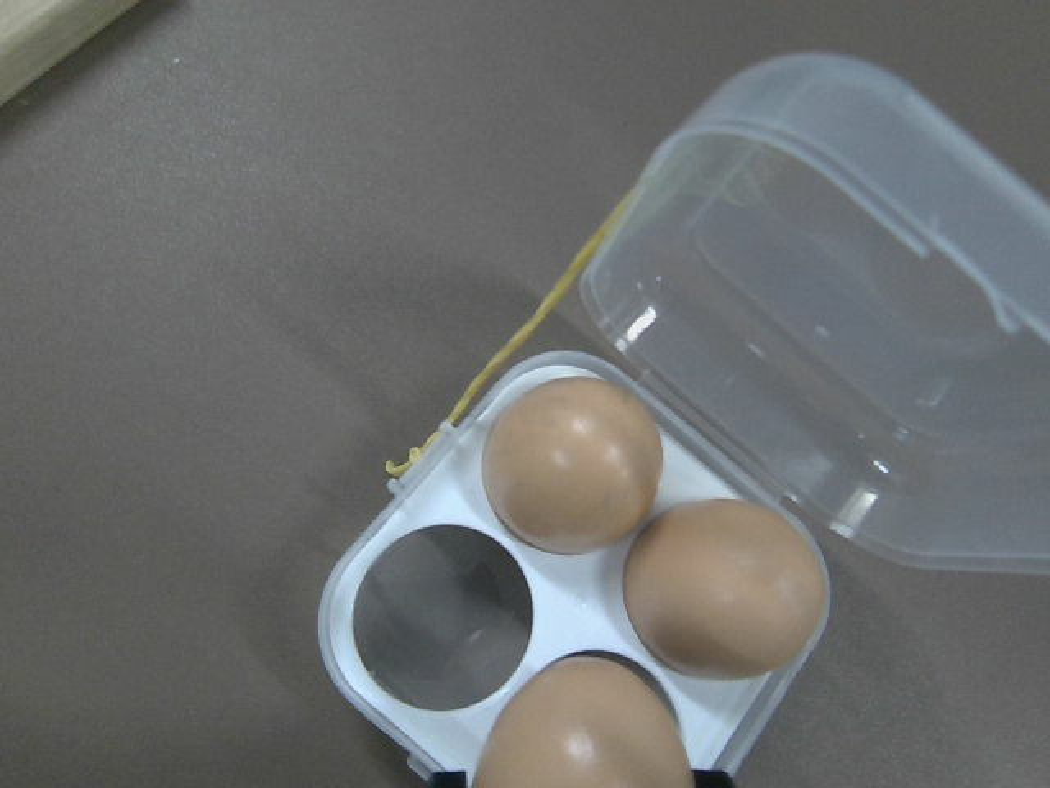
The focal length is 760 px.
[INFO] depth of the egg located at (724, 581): 16.6 centimeters
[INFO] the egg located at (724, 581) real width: 4.6 centimeters
